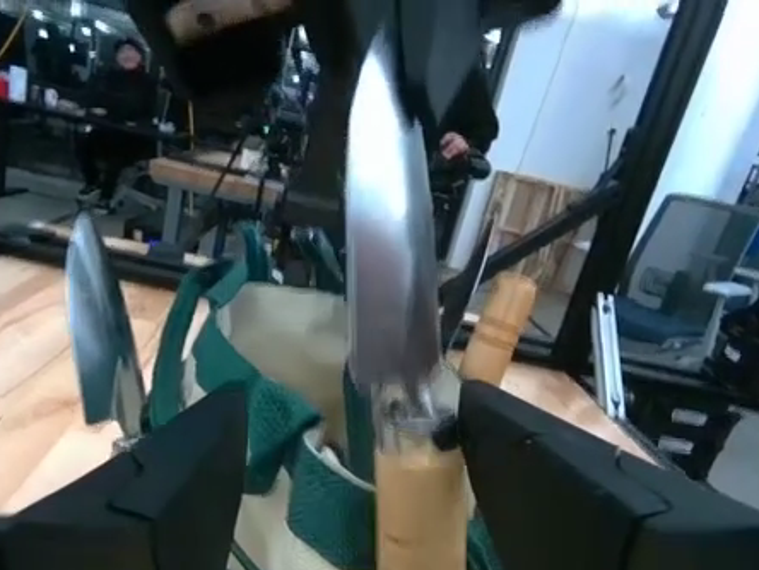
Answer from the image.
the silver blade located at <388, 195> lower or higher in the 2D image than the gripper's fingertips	higher
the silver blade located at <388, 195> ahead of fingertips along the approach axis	0.006 m
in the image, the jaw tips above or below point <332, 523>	above
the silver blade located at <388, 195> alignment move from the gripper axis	right: 0.005 m, then up: 0.041 m
